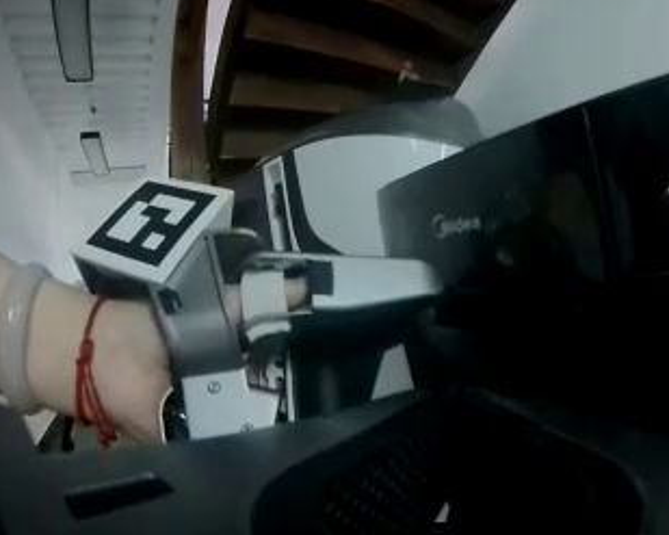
the surface at 245,102 vs the detergent drawer seen at 496,241, which is further away
1) the surface at 245,102
2) the detergent drawer seen at 496,241
1
the surface at 440,265 vs the surface at 260,360, which is further away
1) the surface at 440,265
2) the surface at 260,360
1
the surface at 572,61 vs the surface at 492,232, which is further away
1) the surface at 492,232
2) the surface at 572,61
2
the surface at 494,100 vs the surface at 221,213, which is further away
1) the surface at 221,213
2) the surface at 494,100
2
How far apart, point to point, are the detergent drawer seen at 496,241 and the surface at 260,360?
1) 232 mm
2) 147 mm
2
